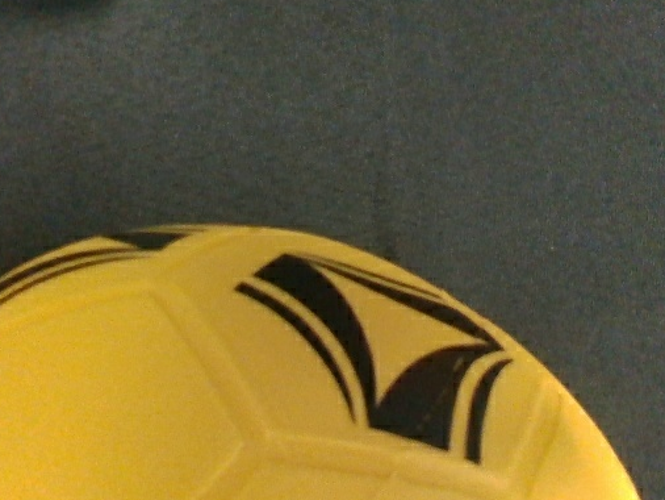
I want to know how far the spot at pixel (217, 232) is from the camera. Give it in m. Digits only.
0.145
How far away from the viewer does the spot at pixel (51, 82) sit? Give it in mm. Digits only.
222
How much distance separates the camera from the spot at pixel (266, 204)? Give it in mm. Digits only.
223
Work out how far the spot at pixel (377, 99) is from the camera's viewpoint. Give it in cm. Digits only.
22.3
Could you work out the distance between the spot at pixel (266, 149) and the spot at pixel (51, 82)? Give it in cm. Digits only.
6.2
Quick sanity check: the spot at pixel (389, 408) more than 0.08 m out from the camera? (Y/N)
Y
